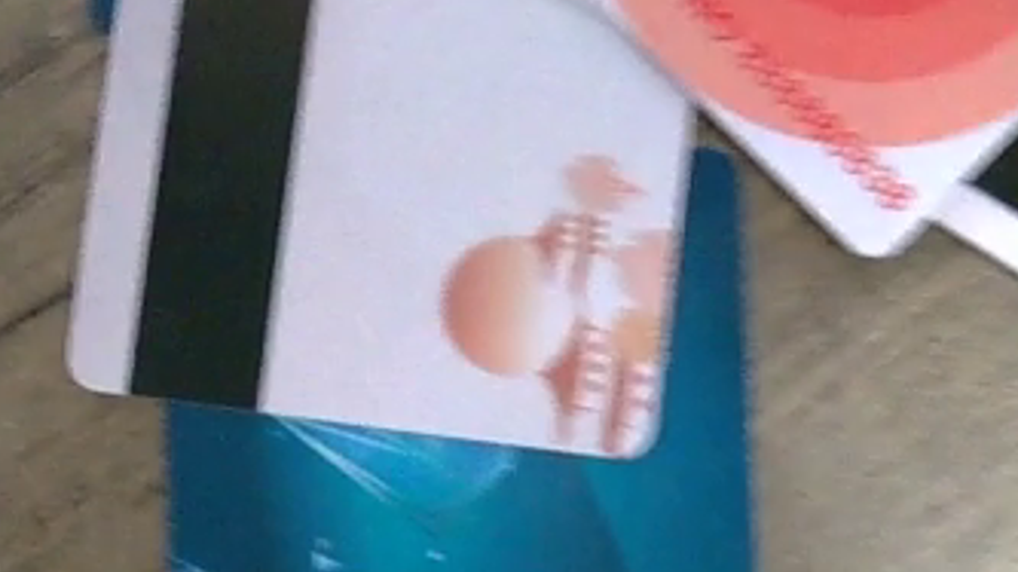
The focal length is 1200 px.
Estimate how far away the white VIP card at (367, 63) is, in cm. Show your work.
Physical size ≈ 5.4 cm
Endpoints: (114, 29), (690, 107)
Size in pixels = √((690 - 114)² + (107 - 29)²) = 581 px
Distance = focal length × physical size / size in pixels = 1200 × 5.4 / 581 = 11.2 cm
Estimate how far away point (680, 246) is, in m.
0.110
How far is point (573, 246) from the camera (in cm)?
11.0
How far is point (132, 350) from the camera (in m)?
0.111
